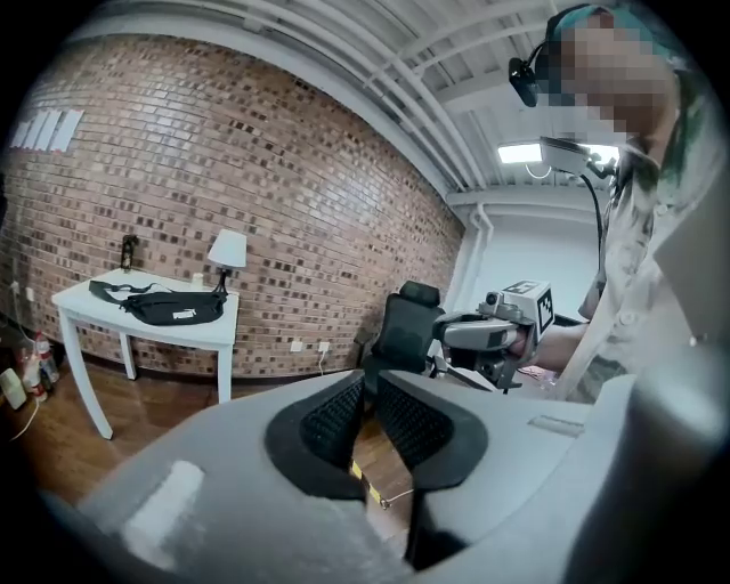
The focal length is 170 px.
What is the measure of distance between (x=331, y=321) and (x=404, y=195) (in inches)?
55.95

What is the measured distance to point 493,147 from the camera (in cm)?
119.6

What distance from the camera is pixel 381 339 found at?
56.88 inches

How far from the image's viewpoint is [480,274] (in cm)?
213.7

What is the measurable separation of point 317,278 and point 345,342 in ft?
2.311

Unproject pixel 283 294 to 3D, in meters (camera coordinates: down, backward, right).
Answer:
(0.043, -1.163, -0.600)

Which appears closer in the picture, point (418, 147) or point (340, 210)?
point (340, 210)

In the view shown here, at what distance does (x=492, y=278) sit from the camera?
6.602ft

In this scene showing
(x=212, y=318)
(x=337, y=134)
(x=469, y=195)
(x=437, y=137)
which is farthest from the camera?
(x=469, y=195)

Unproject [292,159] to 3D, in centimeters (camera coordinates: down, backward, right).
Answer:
(-87.3, -94.1, -50.1)

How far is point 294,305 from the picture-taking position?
4.050ft

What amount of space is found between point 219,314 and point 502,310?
2.922 ft

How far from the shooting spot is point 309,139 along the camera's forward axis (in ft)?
3.136

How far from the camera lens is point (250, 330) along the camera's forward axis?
106.4cm

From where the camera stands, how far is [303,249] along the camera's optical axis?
117.4 cm

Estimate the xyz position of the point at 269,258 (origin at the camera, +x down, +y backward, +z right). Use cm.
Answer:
(-20.3, -104.6, -64.7)

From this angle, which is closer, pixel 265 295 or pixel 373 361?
pixel 265 295

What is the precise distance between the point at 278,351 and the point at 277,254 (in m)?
0.752

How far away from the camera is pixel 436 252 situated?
7.214ft

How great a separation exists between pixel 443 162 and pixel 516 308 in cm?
201.0

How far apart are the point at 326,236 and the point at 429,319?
42.04 inches

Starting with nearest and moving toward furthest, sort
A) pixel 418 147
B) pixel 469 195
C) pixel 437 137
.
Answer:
pixel 437 137, pixel 418 147, pixel 469 195

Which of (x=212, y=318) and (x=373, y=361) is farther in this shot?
(x=373, y=361)
